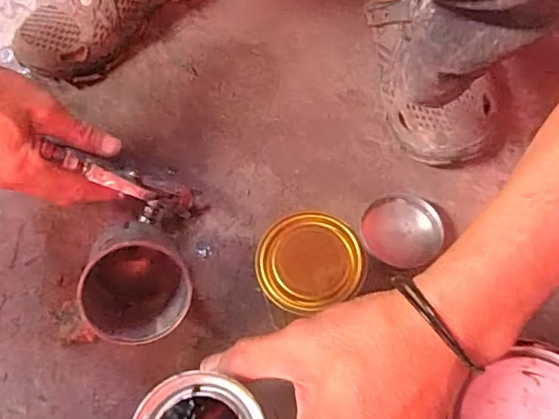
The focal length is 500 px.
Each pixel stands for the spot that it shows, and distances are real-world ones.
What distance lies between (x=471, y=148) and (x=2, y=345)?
46.6cm

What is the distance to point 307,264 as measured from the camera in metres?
0.33

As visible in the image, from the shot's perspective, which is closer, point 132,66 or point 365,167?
point 365,167

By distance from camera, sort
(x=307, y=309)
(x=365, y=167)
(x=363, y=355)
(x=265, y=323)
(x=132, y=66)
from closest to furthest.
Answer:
(x=363, y=355) → (x=307, y=309) → (x=265, y=323) → (x=365, y=167) → (x=132, y=66)

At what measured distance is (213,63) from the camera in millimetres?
569

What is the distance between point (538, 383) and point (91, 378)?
345mm

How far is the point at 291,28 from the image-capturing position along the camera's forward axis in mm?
585

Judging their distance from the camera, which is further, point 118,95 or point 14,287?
point 118,95

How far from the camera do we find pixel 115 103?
0.55 metres

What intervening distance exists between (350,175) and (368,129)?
0.196ft

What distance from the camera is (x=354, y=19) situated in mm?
587

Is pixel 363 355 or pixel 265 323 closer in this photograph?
pixel 363 355

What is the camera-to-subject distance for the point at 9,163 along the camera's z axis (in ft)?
1.26

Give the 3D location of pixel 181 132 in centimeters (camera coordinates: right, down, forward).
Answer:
(-10.4, -8.1, 53.3)

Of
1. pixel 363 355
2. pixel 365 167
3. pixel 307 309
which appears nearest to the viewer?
pixel 363 355

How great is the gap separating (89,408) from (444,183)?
385 millimetres

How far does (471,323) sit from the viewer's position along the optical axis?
0.24m

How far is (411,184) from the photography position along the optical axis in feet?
1.63

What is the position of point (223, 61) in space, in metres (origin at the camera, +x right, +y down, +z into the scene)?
(-0.063, -0.166, 0.569)

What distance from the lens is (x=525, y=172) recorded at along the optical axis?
0.26m

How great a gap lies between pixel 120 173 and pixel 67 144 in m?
0.05

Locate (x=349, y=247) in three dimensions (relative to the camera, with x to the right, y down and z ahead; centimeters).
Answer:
(4.6, 2.5, 33.3)

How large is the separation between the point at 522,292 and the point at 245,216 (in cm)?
29.5
